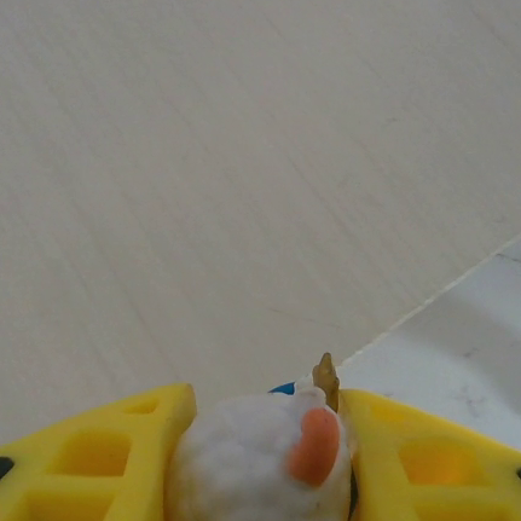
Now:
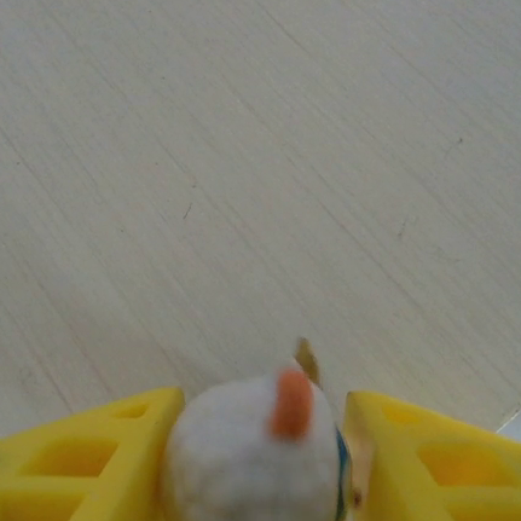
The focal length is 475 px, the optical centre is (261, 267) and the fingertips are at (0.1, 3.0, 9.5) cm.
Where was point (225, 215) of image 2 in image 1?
[216, 160]
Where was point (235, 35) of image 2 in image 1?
[233, 24]
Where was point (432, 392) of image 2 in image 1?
[353, 295]
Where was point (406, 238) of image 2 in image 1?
[346, 186]
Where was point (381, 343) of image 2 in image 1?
[321, 259]
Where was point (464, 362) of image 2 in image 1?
[379, 275]
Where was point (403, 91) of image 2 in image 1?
[356, 79]
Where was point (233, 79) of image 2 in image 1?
[230, 58]
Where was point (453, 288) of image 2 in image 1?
[376, 224]
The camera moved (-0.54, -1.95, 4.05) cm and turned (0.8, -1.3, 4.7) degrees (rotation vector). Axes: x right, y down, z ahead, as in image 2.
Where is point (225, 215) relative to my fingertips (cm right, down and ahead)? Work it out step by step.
In image 1: (216, 160)
Lens distortion: small
With the camera's turn undone = (216, 160) rotated by (-0.8, 1.3, -4.7) degrees = (219, 171)
Parallax in y = 171 - 215 = -44 px
Pixels from centre = 171 - 267 = -96 px
Depth = (focal length * move down - pixels from centre * move ahead) / parallax = (475 * (-1.95) - (-96) * 4.05) / (-44) = (-926.25 - (-388.8)) / (-44) = -537.45 / (-44) = 12.2 cm
Right of the camera = (x - centre x) * depth / focal length = (225 - 261) * 12.2 / 475 = -0.9 cm
Down from the camera = (y - centre y) * depth / focal length = (215 - 267) * 12.2 / 475 = -1.3 cm
From the fingertips = (right, down, depth) - fingertips = (-0.9, -1.3, 12.2) - (0.1, 3.0, 9.5) = (-1.0, -4.3, 2.7) cm
Between the fingers? no
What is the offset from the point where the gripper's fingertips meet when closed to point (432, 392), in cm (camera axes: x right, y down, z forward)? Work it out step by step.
In image 1: (353, 295)
Lens distortion: small
With the camera's turn undone = (353, 295) rotated by (-0.8, 1.3, -4.7) degrees = (367, 294)
Parallax in y = 294 - 392 = -98 px
Pixels from centre = 294 - 267 = 27 px
Depth = (focal length * move down - pixels from centre * move ahead) / parallax = (475 * (-1.95) - 27 * 4.05) / (-98) = (-926.25 - 109.35) / (-98) = -1035.6 / (-98) = 10.6 cm
Right of the camera = (x - centre x) * depth / focal length = (432 - 261) * 10.6 / 475 = 3.8 cm
Down from the camera = (y - centre y) * depth / focal length = (392 - 267) * 10.6 / 475 = 2.8 cm
From the fingertips = (right, down, depth) - fingertips = (3.8, 2.8, 10.6) - (0.1, 3.0, 9.5) = (3.7, -0.2, 1.1) cm
Between the fingers? maybe
